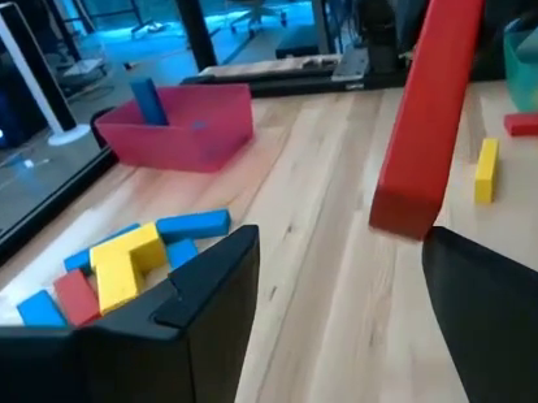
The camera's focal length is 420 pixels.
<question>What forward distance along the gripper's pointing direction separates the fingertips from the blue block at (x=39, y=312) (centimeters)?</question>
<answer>18.8 cm.</answer>
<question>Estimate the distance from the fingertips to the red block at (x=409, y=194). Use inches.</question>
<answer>1.1 in.</answer>
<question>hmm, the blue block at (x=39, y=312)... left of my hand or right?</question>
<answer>Left.</answer>
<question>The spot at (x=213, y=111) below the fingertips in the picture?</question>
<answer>No.</answer>
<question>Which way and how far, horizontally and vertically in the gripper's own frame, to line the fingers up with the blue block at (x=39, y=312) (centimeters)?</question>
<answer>23.1 cm left, then 17.2 cm down.</answer>
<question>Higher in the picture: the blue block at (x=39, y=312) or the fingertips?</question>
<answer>The fingertips.</answer>
